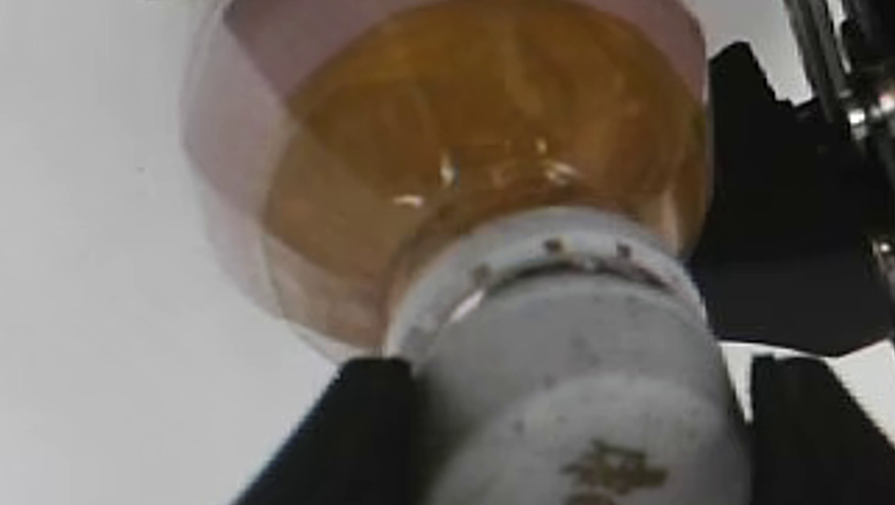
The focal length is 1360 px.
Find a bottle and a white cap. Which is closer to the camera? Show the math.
Bottle: pixel (447, 143), depth ≈ 13.9 cm
White cap: pixel (584, 442), depth ≈ 11.1 cm
Comparison: 11.1 < 13.9
Answer: white cap
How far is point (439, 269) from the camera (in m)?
0.127
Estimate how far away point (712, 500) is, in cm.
11.5
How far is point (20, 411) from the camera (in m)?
0.348
